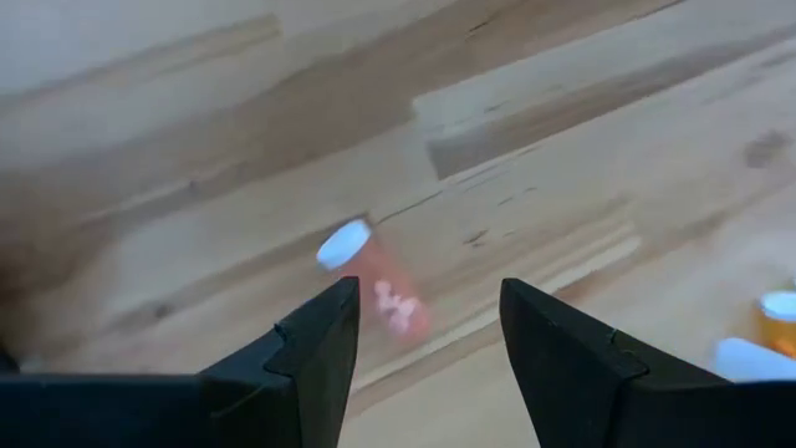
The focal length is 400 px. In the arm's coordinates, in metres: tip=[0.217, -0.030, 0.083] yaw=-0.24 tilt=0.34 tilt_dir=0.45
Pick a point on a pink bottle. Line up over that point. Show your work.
Pink bottle: at (352, 255)
Going straight down, the gripper lands at: (366, 237)
Offset right in the picture ≈ -0.008 m
Offset up in the picture ≈ -0.009 m
Picture right, in the arm's axes = (cos(yaw), sin(yaw)) = (cos(-0.24), sin(-0.24)) = (0.971, -0.238)
Picture up, in the arm's axes = (-sin(yaw), cos(yaw)) = (0.238, 0.971)
Move = offset right · picture right + offset up · picture up = -0.008 · (0.971, -0.238) + (-0.009) · (0.238, 0.971) = (-0.010, -0.007) m
New position = tip + move = (0.217, -0.030) + (-0.010, -0.007) = (0.207, -0.037) m
Length of the move = √((-0.010)² + (-0.007)²) = 0.012 m
Lined up already (within 0.02 m)? 0.012 < 0.02, so yes
